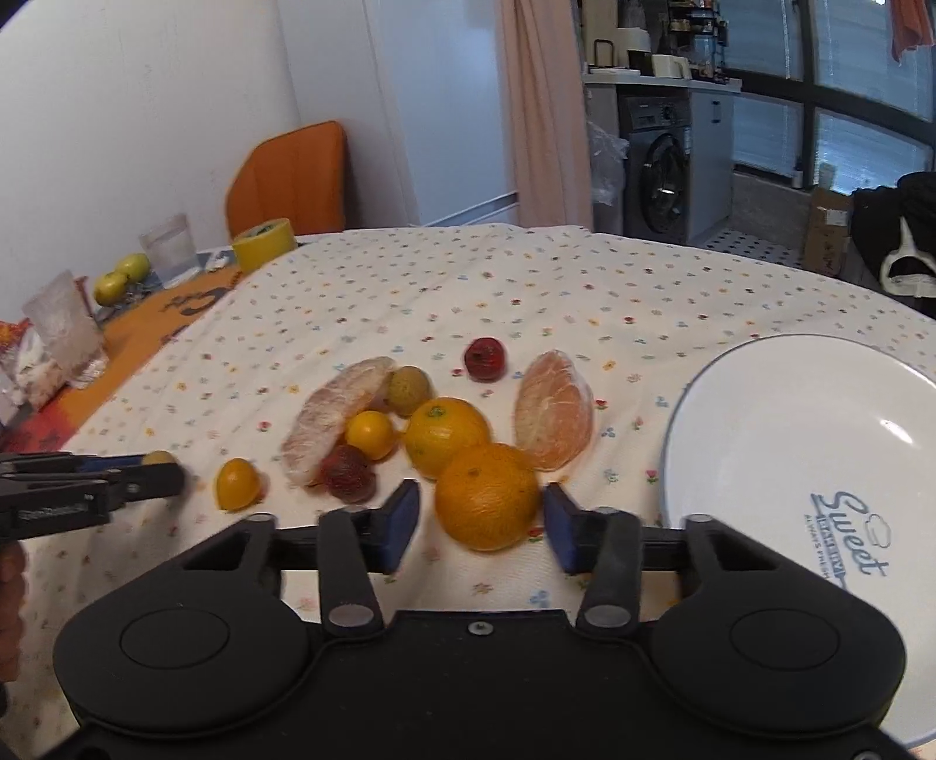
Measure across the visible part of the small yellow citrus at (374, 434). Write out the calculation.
Physical size ≈ 2.4 cm
Opposite edges: (352, 419), (392, 447)
Apparent size = √((392 - 352)² + (447 - 419)²) = 49 px
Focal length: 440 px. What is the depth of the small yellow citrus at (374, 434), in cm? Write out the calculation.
Distance = focal length · physical size / apparent size = 440 · 2.4 / 49 = 21.6 cm
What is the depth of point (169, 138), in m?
0.834
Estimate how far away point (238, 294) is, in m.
0.374
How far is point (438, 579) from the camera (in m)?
0.160
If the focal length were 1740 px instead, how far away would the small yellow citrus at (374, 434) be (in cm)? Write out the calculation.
Distance = focal length · physical size / apparent size = 1740 · 2.4 / 49 = 85.2 cm
